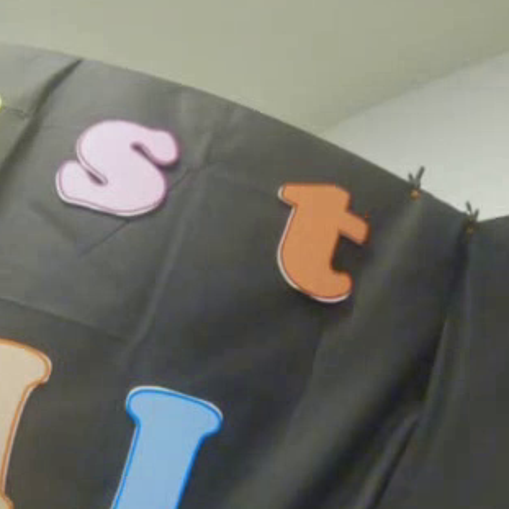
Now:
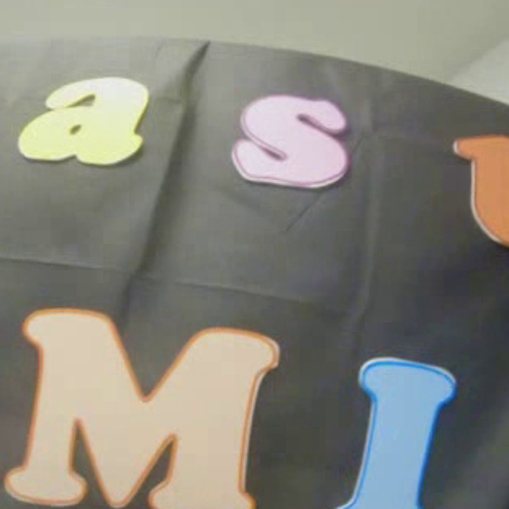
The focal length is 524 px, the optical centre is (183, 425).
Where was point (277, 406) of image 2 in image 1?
[43, 419]
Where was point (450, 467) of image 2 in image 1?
[210, 496]
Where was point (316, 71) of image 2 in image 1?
[171, 101]
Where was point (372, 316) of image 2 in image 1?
[148, 345]
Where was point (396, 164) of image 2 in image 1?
[213, 202]
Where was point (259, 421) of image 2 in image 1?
[23, 431]
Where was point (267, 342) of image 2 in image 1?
[41, 358]
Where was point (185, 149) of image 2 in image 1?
[16, 163]
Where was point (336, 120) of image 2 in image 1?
[168, 152]
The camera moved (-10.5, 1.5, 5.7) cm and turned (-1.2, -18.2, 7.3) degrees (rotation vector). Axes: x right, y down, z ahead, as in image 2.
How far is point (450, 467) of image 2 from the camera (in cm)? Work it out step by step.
Same point in image 1: (210, 496)
Lens distortion: too large to triangulate
Depth by eye ≈ 78.7 cm
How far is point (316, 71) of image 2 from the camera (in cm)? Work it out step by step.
Same point in image 1: (171, 101)
Lens distortion: too large to triangulate
Depth by eye ≈ 77.5 cm
